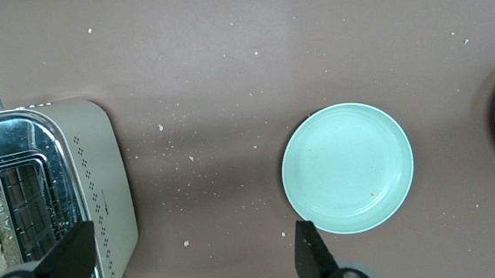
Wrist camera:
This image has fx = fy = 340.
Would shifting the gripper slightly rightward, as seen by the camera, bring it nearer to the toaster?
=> no
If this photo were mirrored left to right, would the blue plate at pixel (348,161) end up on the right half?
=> no
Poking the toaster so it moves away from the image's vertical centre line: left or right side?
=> right
